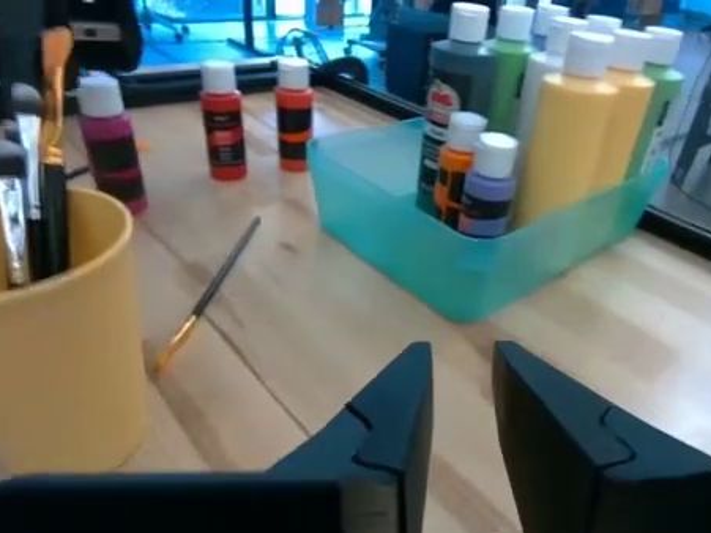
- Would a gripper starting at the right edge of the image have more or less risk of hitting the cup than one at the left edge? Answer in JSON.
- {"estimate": "less"}
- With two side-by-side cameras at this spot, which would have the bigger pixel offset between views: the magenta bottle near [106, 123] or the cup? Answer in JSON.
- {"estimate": "the cup"}
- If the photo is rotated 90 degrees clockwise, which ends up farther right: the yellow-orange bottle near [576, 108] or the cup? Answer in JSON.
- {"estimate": "the yellow-orange bottle"}
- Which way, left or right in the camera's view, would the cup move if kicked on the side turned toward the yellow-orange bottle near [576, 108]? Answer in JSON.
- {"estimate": "left"}
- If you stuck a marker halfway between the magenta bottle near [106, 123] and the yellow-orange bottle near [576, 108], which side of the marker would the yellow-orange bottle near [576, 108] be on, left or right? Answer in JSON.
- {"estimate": "right"}
